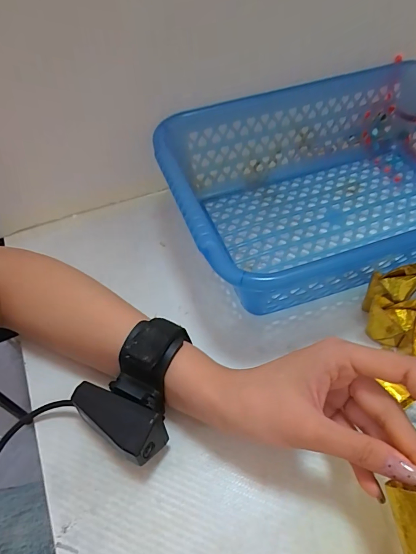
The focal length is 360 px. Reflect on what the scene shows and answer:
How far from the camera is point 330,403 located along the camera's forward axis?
8.72 inches

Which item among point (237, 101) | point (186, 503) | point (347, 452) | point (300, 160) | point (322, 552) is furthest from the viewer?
point (300, 160)

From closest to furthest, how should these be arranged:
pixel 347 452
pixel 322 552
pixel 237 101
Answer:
pixel 347 452 → pixel 322 552 → pixel 237 101

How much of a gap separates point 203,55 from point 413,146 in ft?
1.05

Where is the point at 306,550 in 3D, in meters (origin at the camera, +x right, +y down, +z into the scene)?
(0.063, 0.175, 0.203)

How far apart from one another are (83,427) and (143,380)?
7.0 cm

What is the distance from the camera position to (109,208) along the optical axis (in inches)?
17.35

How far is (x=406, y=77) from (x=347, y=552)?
472 millimetres

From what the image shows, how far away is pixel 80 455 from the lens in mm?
254

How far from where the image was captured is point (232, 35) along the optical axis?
25.3 cm

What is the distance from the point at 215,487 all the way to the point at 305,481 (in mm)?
63

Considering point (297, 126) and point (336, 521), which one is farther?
point (297, 126)

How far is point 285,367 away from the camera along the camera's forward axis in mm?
213

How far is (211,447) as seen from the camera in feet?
0.83

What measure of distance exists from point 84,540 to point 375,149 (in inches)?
19.78

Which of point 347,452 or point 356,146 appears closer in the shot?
point 347,452

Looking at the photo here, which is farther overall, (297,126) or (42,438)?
(297,126)

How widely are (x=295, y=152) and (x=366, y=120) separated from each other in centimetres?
9.1

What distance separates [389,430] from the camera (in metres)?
0.19

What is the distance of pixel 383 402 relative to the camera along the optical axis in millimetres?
195

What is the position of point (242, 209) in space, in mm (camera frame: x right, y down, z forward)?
(40, -69, 417)

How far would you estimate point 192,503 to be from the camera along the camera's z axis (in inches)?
8.97

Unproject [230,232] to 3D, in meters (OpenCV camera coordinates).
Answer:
(0.026, -0.043, 0.398)
